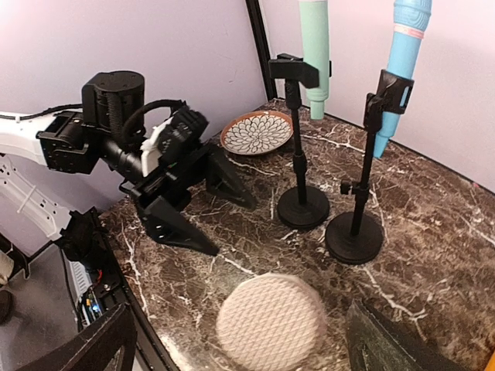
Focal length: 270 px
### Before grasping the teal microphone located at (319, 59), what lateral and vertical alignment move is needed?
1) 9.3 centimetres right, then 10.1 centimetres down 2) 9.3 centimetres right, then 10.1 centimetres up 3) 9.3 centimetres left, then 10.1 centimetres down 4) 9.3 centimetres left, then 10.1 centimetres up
2

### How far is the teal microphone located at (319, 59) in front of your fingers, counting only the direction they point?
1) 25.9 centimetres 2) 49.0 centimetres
1

